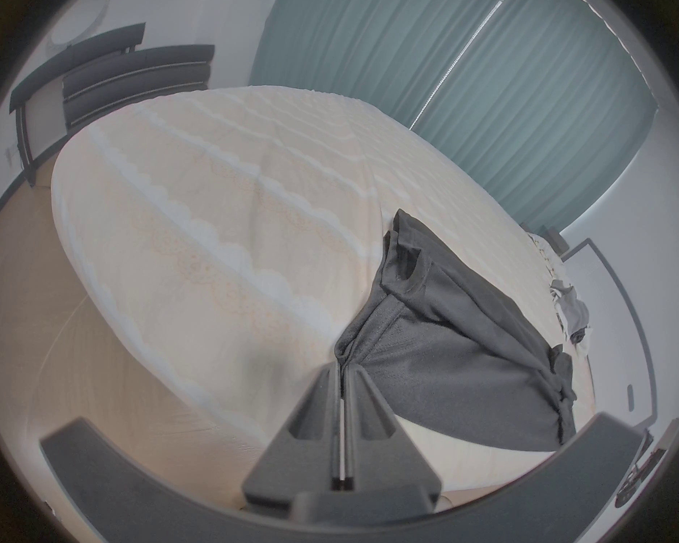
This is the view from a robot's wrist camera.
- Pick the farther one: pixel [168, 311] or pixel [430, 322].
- pixel [430, 322]
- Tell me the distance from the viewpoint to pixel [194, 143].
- 0.141 meters
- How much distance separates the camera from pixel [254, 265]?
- 0.108 meters
